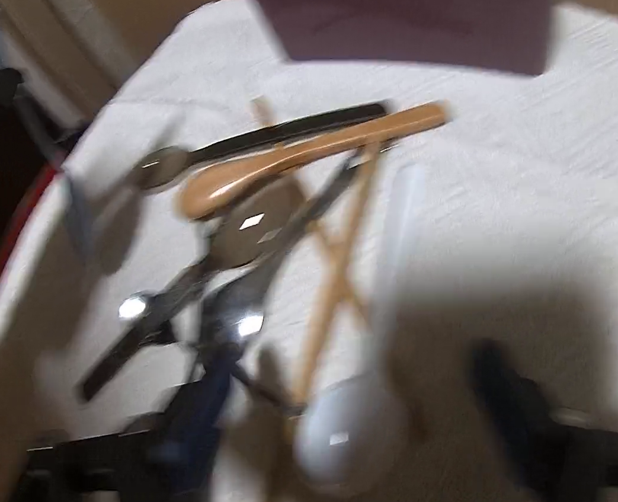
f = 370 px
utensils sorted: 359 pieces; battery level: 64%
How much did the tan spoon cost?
Can't tell from the photo

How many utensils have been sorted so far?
359 pieces

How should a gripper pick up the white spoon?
Grip it gently by its long handle and lift it slowly so the nearby sticks aren't dragged along.

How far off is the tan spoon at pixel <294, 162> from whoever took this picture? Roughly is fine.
18 centimetres.

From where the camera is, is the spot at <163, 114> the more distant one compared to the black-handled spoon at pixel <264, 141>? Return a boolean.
True

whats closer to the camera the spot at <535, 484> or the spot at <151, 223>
The spot at <535, 484>.

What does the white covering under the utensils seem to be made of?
Cloth or fabric

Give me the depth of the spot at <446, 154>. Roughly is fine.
15 centimetres.

